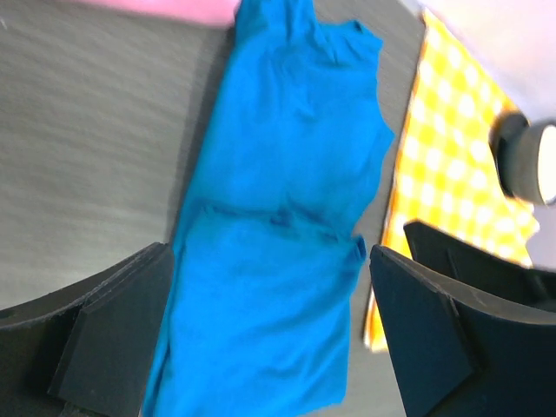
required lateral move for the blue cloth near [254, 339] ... Left
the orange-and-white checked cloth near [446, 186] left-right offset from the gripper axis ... Right: 0.244 meters
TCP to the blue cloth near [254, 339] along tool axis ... 0.026 meters
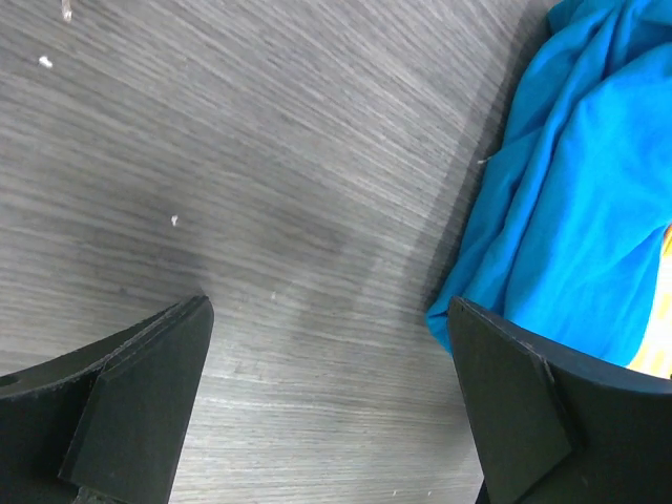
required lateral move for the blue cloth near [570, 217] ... Right
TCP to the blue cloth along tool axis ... 0.045 meters
